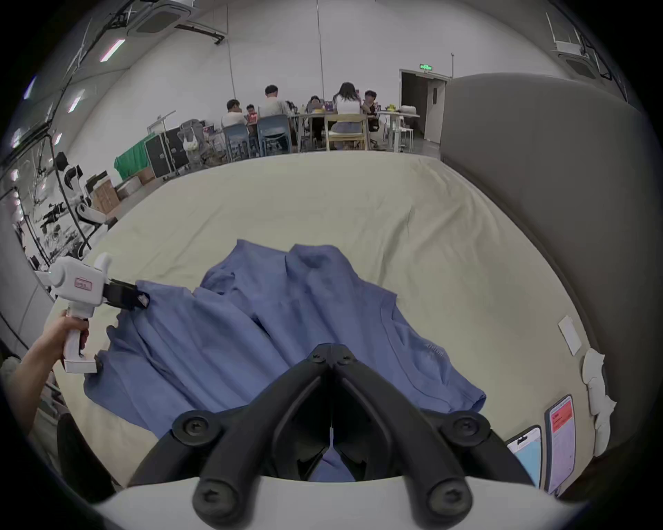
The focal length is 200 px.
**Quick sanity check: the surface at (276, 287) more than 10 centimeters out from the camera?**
yes

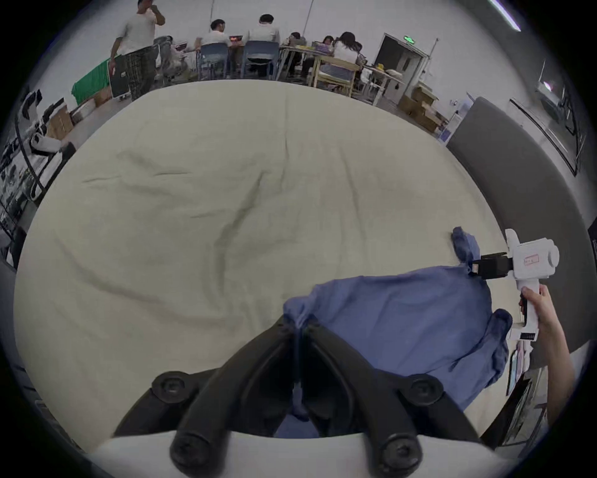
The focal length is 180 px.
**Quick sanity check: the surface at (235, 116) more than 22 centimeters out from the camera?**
yes

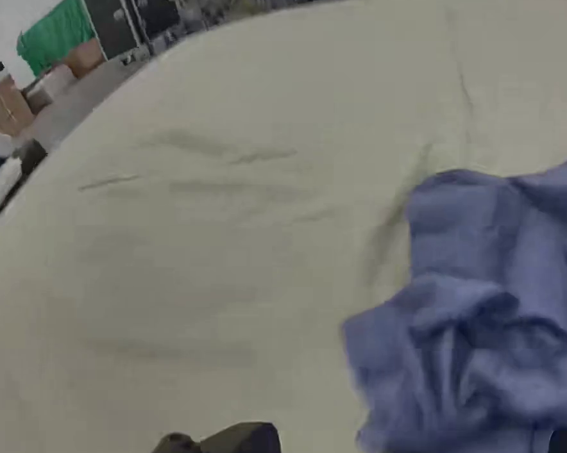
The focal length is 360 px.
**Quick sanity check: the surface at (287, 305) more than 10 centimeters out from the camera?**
yes

